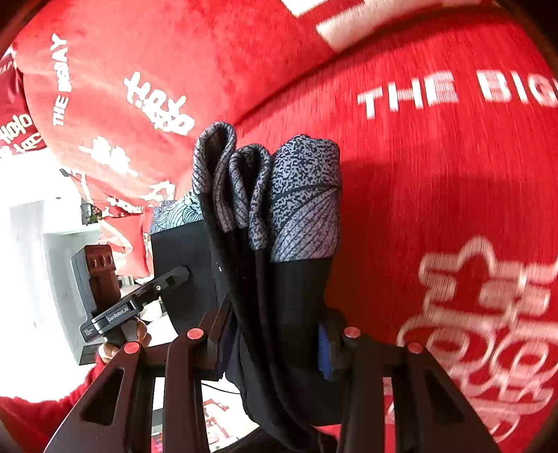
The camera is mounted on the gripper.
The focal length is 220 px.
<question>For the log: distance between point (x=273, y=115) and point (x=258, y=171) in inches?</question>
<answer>Approx. 8.6 in</answer>
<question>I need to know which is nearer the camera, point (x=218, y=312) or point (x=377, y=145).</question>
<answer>Point (x=218, y=312)</answer>
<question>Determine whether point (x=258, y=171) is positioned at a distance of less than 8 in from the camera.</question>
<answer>Yes</answer>
